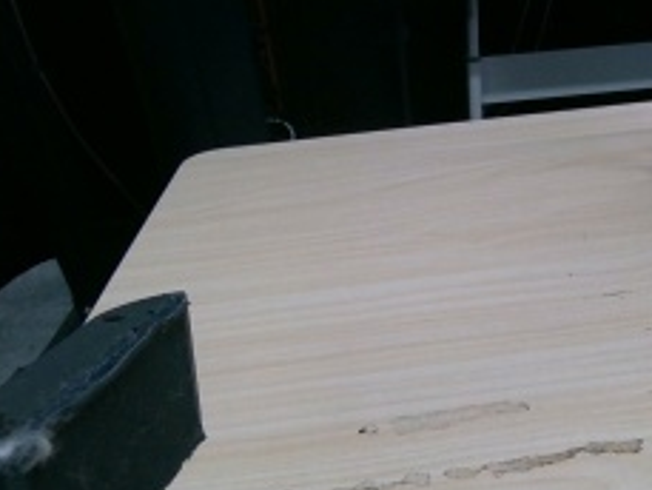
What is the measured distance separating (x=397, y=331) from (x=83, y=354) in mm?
193

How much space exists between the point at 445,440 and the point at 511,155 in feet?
0.857

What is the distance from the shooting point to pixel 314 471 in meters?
0.196

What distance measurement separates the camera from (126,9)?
4.364ft

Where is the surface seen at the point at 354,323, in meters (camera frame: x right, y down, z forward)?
(0.013, 0.034, 0.268)

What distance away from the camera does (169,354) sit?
0.082 metres

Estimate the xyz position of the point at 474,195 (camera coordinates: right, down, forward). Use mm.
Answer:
(89, -30, 364)

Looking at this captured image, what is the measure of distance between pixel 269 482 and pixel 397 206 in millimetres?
206

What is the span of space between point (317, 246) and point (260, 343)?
0.276ft

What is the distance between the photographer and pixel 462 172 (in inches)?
15.57

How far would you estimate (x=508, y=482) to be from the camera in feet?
0.577

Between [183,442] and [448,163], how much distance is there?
0.350m

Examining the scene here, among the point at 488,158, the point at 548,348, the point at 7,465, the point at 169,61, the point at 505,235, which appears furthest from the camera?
the point at 169,61

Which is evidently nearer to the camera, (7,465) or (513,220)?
(7,465)

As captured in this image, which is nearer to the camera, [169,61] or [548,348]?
[548,348]

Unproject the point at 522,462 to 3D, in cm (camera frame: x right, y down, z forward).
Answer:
(6.0, 6.7, 18.1)

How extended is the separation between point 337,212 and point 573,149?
0.557 ft

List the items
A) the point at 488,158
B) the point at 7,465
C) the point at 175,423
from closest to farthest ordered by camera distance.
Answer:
the point at 7,465
the point at 175,423
the point at 488,158

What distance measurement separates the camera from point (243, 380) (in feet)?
0.805

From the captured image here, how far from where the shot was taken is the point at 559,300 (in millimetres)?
255

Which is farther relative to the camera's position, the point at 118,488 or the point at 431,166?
the point at 431,166

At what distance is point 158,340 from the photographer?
3.15 inches

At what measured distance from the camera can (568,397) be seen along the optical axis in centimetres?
20.3
